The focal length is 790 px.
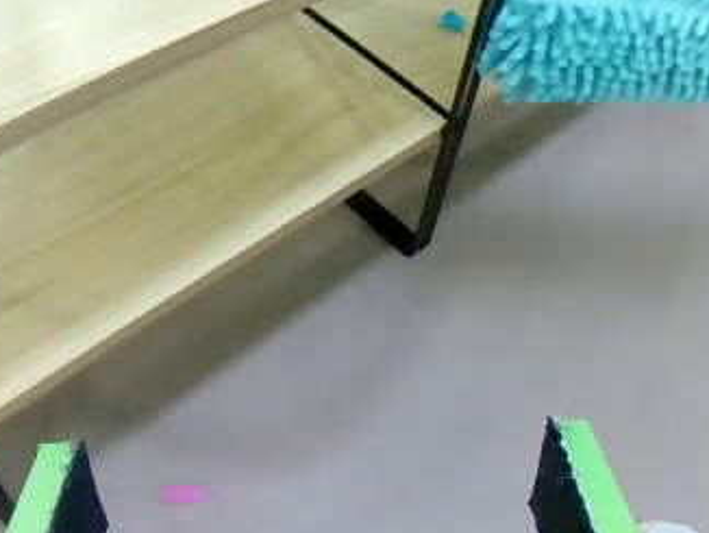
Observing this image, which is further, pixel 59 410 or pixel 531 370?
pixel 531 370

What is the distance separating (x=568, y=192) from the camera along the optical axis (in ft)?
2.51

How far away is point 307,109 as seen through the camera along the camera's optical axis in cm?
56.0

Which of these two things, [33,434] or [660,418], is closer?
[33,434]

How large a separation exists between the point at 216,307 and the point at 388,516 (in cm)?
21.9

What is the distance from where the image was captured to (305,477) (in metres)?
0.56

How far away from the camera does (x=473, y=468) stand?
0.58 metres

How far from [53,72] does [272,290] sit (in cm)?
37.7

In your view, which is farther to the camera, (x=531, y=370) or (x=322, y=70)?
(x=531, y=370)

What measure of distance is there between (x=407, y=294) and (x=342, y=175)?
17.6 centimetres

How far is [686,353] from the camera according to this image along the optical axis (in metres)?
0.67

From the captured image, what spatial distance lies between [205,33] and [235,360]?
0.34 meters

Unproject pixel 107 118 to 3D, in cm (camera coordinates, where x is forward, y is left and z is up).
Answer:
(53.1, 17.4, 10.4)

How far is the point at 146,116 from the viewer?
1.758 ft

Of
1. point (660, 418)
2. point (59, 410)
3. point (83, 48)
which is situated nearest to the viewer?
point (83, 48)

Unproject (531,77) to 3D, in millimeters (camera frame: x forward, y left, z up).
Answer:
(530, -124, 131)

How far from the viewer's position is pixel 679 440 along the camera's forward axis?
620 millimetres

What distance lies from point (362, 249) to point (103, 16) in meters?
0.40

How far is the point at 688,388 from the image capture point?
2.133 ft

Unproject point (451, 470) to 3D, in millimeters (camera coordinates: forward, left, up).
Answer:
(582, -74, -155)

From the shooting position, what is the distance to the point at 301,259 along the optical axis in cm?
67.7

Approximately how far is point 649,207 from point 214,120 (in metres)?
0.47

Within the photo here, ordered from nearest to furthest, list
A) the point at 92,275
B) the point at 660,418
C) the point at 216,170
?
1. the point at 92,275
2. the point at 216,170
3. the point at 660,418
